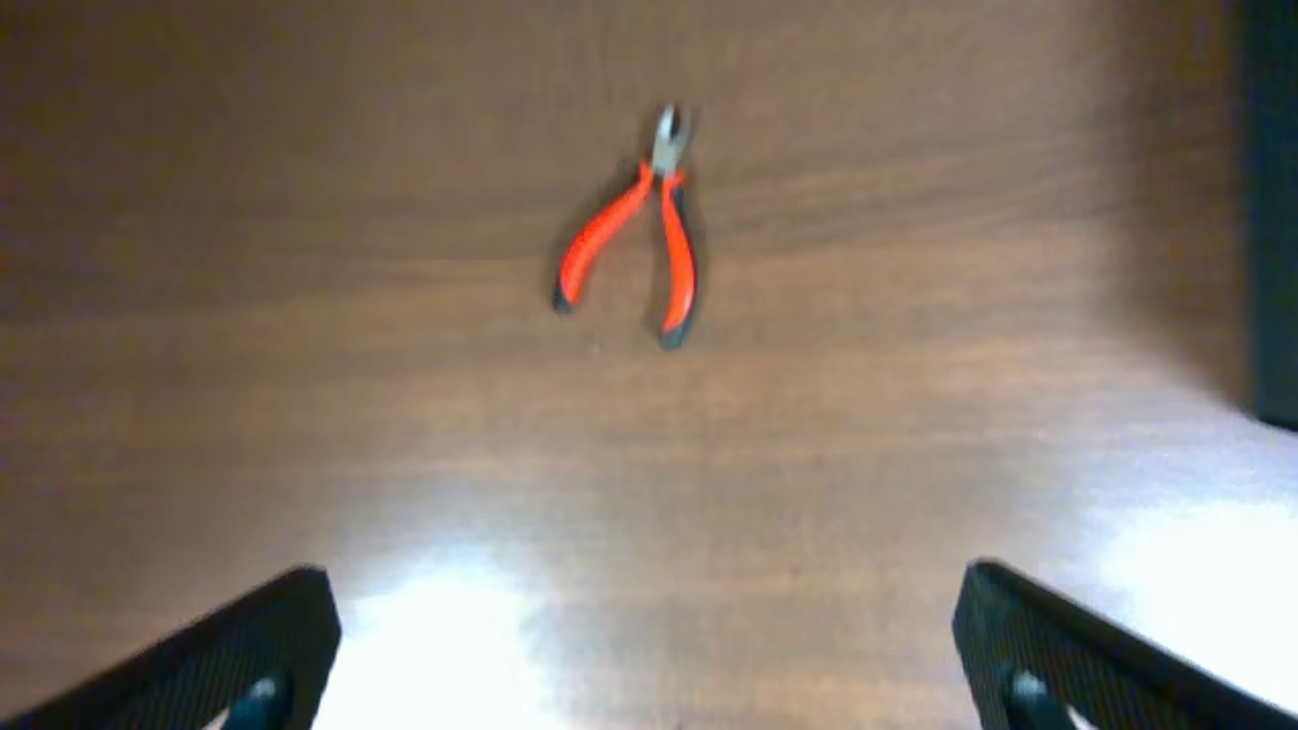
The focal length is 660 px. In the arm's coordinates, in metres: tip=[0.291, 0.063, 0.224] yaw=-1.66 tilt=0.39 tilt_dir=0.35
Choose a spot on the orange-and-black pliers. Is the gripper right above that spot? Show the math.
Orange-and-black pliers: at (660, 169)
Going straight down, the gripper lands at: (730, 387)
Gap right in the image ~ -0.034 m
Gap up in the image ~ 0.103 m
Image right, in the arm's axes = (cos(yaw), sin(yaw)) = (cos(-1.66), sin(-1.66)) = (-0.089, -0.996)
Image up, in the arm's axes = (-sin(yaw), cos(yaw)) = (0.996, -0.089)
Move = gap right * image right + gap up * image up = -0.034 * (-0.089, -0.996) + 0.103 * (0.996, -0.089) = (0.106, 0.025) m
New position = tip + move = (0.291, 0.063) + (0.106, 0.025) = (0.397, 0.088) m
Length of the move = sqrt(0.106**2 + 0.025**2) = 0.109 m
Lined up (within 0.02 m)? 0.109 >= 0.02, so no
